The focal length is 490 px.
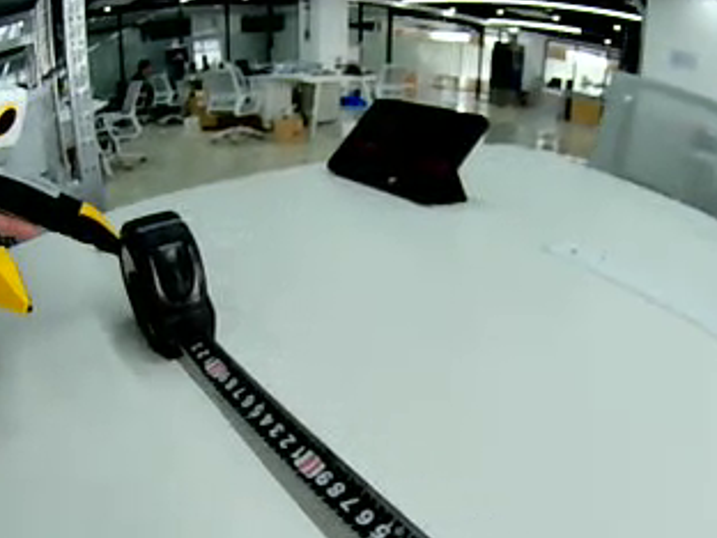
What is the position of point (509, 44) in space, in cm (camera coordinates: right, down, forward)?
(182.6, -284.5, 538.9)

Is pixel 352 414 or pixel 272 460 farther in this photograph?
pixel 352 414

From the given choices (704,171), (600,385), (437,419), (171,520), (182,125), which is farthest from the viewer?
(182,125)

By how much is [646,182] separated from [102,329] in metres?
1.129

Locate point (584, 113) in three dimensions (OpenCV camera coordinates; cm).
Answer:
(258.6, -190.9, 505.0)

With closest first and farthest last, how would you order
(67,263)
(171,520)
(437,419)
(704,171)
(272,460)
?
1. (171,520)
2. (272,460)
3. (437,419)
4. (67,263)
5. (704,171)

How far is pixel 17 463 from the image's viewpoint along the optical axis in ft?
0.671

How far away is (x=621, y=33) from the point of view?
184.24 inches

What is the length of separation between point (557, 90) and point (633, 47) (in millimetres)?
1154

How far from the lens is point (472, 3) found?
5462 millimetres

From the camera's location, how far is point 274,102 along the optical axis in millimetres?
4905

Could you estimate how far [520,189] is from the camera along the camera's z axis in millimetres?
686

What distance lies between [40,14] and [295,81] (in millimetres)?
4071

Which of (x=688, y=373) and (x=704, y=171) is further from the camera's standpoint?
(x=704, y=171)

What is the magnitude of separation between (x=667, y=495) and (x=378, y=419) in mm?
167

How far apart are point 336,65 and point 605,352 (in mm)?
5635

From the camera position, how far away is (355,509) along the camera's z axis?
18.6cm

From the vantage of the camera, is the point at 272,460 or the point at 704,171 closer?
the point at 272,460

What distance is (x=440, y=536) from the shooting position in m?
0.183

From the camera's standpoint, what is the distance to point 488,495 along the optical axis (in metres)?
0.205

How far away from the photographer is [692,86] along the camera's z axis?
381.5 centimetres

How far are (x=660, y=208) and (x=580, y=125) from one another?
4.938 m

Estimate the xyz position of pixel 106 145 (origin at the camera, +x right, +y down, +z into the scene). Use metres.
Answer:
(-2.441, -1.328, 4.287)
